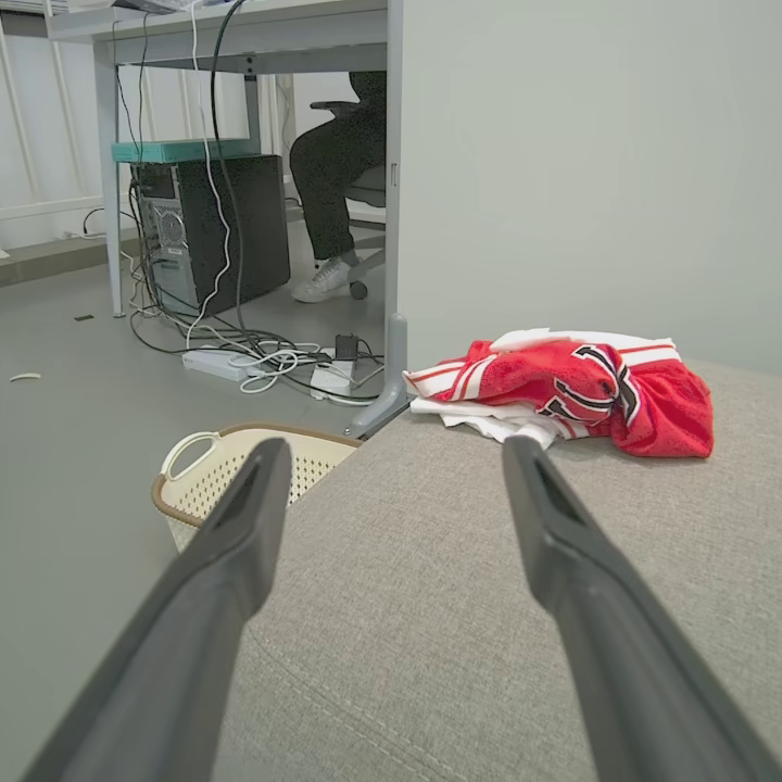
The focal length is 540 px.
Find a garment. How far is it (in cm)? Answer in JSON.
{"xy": [605, 383], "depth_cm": 33.8}
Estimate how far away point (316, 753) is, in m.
0.207
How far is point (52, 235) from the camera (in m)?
2.278
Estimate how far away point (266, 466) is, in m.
0.096
